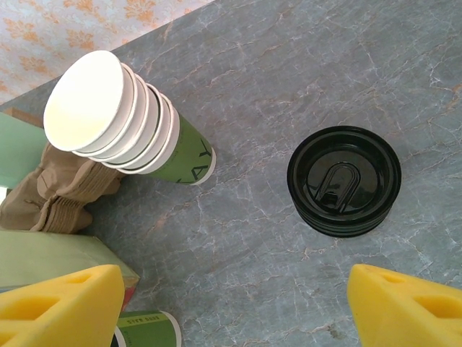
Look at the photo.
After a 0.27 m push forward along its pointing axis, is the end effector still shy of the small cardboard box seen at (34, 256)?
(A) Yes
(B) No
B
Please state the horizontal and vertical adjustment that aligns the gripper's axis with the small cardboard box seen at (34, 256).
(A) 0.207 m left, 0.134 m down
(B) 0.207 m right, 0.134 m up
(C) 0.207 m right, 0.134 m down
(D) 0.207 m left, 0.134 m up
A
